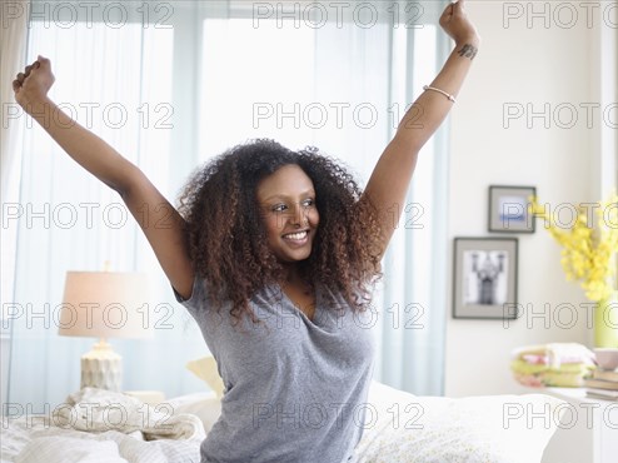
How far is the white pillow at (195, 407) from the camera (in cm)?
316.6
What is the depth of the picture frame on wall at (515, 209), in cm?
469.5
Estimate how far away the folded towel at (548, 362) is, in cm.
409.8
